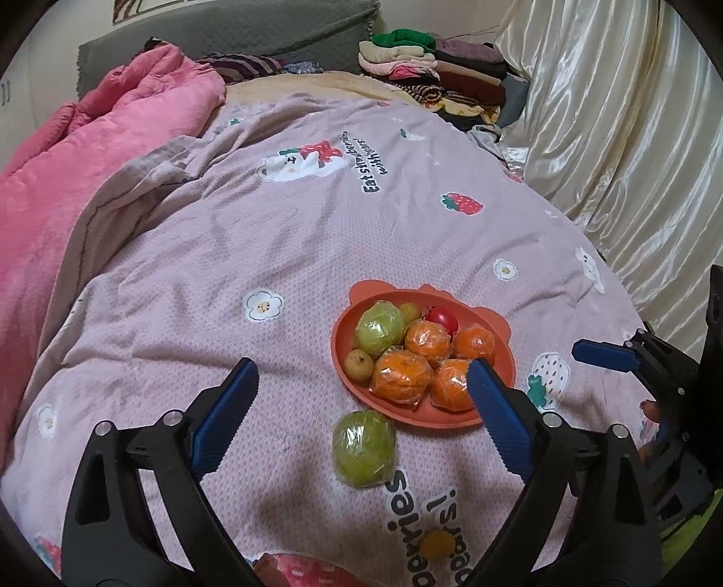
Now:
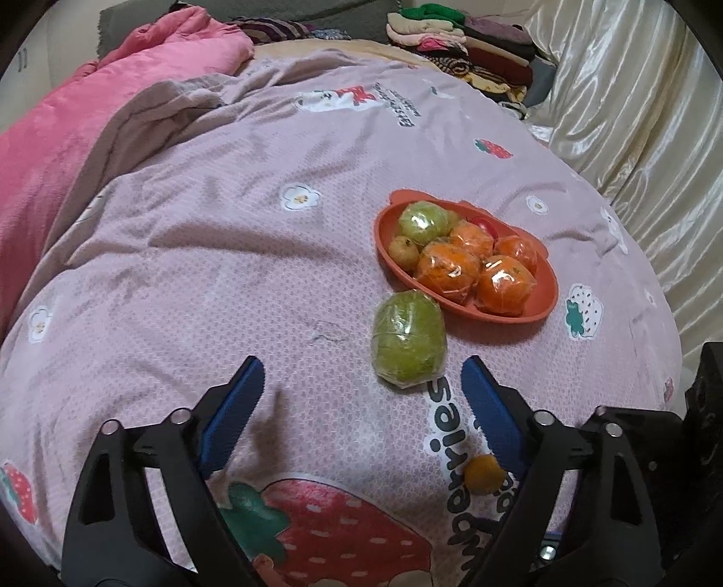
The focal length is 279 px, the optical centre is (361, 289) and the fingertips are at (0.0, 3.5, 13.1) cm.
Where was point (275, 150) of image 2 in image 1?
[237, 244]
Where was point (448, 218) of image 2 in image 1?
[403, 321]
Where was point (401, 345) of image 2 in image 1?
[355, 461]
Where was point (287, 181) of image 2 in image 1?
[248, 289]
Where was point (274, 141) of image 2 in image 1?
[235, 232]
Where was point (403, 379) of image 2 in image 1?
[359, 484]
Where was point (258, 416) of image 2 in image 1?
[246, 514]
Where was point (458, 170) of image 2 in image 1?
[422, 243]
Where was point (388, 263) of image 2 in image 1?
[344, 380]
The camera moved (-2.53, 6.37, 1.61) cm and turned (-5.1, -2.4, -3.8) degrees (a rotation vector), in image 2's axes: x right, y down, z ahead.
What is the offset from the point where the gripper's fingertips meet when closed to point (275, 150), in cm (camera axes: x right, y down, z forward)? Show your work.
Same point in image 1: (237, 244)
Lens distortion: too large to triangulate
Estimated depth: about 24.7 cm
Right of the camera: about -8.6 cm
Down from the camera: about -14.0 cm
From the fingertips = (right, down, depth) - fingertips = (-8.6, -14.0, 24.7) - (0.0, 3.5, 13.1) = (-8.6, -17.5, 11.6) cm
Would the fingertips close on that exact spot? no
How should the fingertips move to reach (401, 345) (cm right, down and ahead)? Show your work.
Same point in image 1: (355, 461)
Lens distortion: too large to triangulate
Estimated depth: about 14.0 cm
Right of the camera = (x - centre x) * depth / focal length = (401 - 361) * 14.0 / 279 = 2.0 cm
Down from the camera = (y - centre y) * depth / focal length = (345 - 289) * 14.0 / 279 = 2.8 cm
From the fingertips = (right, down, depth) - fingertips = (2.0, 2.8, 14.0) - (0.0, 3.5, 13.1) = (2.0, -0.7, 0.9) cm
Would the fingertips close on that exact spot? maybe
